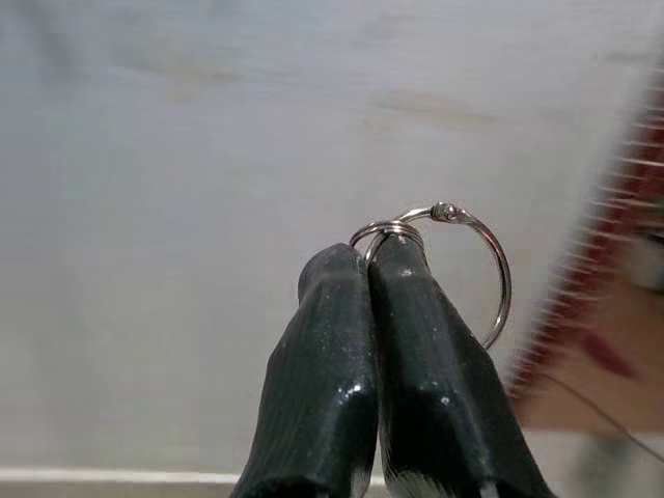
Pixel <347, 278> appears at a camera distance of 74 mm.
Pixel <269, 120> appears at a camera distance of 494 mm.
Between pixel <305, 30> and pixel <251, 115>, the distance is 111 mm.
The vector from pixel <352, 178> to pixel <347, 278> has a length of 468 mm.
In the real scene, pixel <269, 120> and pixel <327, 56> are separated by 98 mm, point to point.
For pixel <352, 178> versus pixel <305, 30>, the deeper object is pixel <352, 178>.
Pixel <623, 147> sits 511 mm from the camera.
